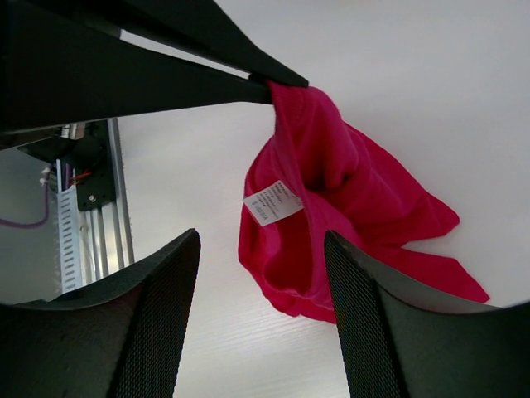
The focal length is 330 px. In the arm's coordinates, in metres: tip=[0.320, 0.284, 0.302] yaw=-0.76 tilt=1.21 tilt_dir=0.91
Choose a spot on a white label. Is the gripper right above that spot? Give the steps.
White label: pixel (273, 203)
Going straight down, the gripper lands at: (297, 266)
Gap right in the picture ≈ -0.005 m
Gap up in the picture ≈ 0.033 m
Picture right, in the arm's axes = (cos(yaw), sin(yaw)) = (cos(-0.76), sin(-0.76)) = (0.725, -0.689)
Picture up, in the arm's axes = (-sin(yaw), cos(yaw)) = (0.689, 0.725)
Move = gap right * picture right + gap up * picture up = -0.005 * (0.725, -0.689) + 0.033 * (0.689, 0.725) = (0.019, 0.027) m
Target = tip + move = (0.320, 0.284) + (0.019, 0.027) = (0.339, 0.311) m
Length of the move = sqrt(0.019^2 + 0.027^2) = 0.033 m
Lined up (within 0.02 m)? 0.033 >= 0.02, so no
